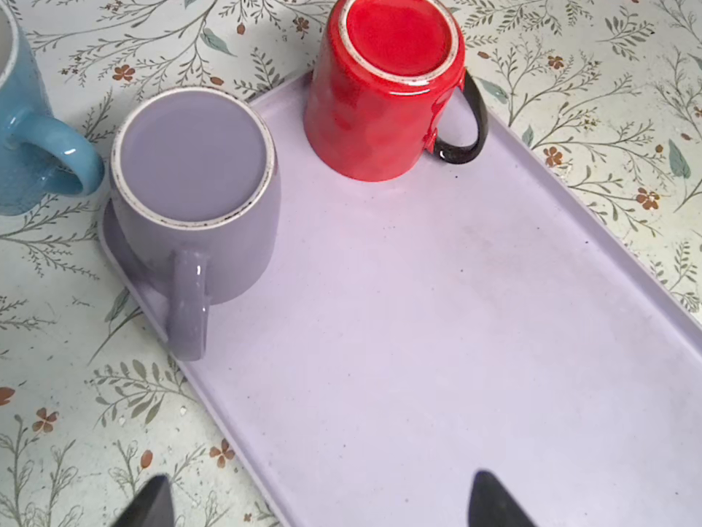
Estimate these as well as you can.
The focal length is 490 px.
What displacement of the red mug at pixel [383, 86], in camera-frame left/right, up/down and forward/back, would make it coincide with the purple mug at pixel [196, 185]?
[A] left: 4 inches, up: 2 inches, back: 2 inches
[B] right: 4 inches, down: 2 inches, back: 2 inches
[C] left: 4 inches, down: 2 inches, back: 2 inches
[D] right: 4 inches, up: 2 inches, back: 2 inches
Answer:
C
Which vertical direction in the image is the purple mug at pixel [196, 185] from the lilac tray at pixel [491, 350]? Pick up or down.
[A] down
[B] up
Answer:
B
Moving the lilac tray at pixel [491, 350] toward the red mug at pixel [383, 86]: is that a move to the left or to the right in this view?
[A] left
[B] right
Answer:
A
